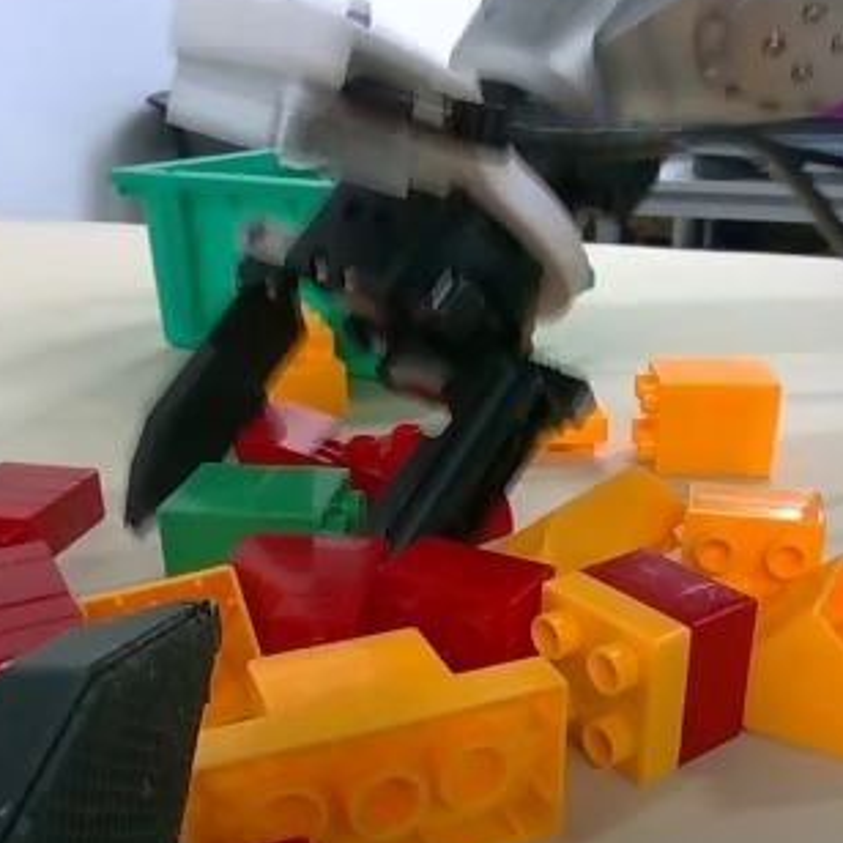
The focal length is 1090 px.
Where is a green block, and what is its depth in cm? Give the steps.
Position in the image: (236, 502)
Edges: (160, 528), (349, 481)
Span in the image = √((349 − 160)² + (528 − 481)²) = 195 px
True span ≈ 4.5 cm
Depth = focal length × true span / span in the image = 1090 × 4.5 / 195 = 25.2 cm
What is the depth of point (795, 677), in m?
0.217
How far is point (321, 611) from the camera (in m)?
0.212
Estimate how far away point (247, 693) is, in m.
0.189
